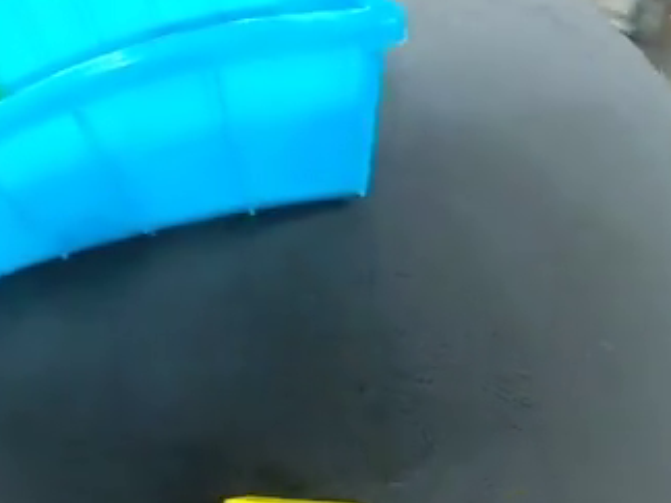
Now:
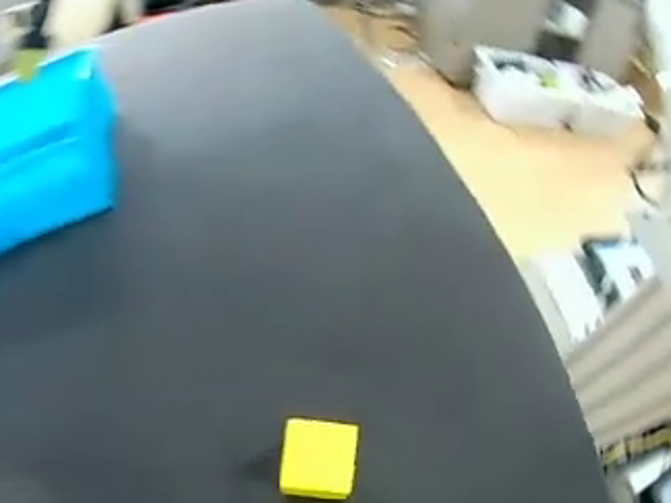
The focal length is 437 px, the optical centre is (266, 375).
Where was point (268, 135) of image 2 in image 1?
[591, 132]
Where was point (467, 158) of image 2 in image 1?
hidden
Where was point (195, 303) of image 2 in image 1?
[568, 475]
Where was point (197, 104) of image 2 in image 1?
[455, 38]
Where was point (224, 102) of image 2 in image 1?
[498, 48]
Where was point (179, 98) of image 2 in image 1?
[417, 19]
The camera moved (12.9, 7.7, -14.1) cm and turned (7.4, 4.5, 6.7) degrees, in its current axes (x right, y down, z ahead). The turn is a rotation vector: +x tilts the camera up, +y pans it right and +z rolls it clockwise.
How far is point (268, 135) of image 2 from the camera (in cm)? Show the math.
Match in image 1: (591, 132)
Lens distortion: too large to triangulate
Estimated depth ~ 30.8 cm
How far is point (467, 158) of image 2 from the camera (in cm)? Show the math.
Match in image 1: hidden, so can't triangulate
Estimated depth ~ 133.6 cm
